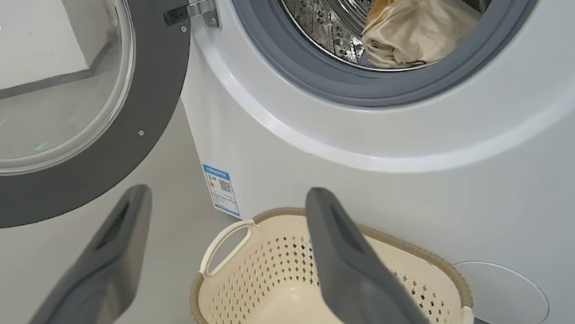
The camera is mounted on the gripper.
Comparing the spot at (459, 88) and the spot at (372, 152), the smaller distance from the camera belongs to the spot at (459, 88).
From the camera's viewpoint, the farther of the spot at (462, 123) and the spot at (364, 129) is the spot at (364, 129).
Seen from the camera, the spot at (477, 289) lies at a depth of 0.492 m.
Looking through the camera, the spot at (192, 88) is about 0.583 m away.
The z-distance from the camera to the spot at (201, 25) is 0.507 m.
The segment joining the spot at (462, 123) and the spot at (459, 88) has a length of 0.035 m.
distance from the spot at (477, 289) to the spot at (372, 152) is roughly 0.190 m
